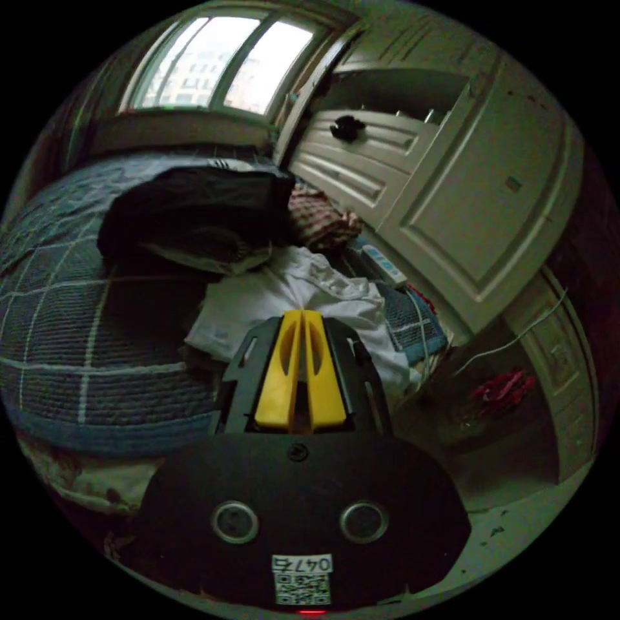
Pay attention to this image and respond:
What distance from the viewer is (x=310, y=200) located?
1.856 feet
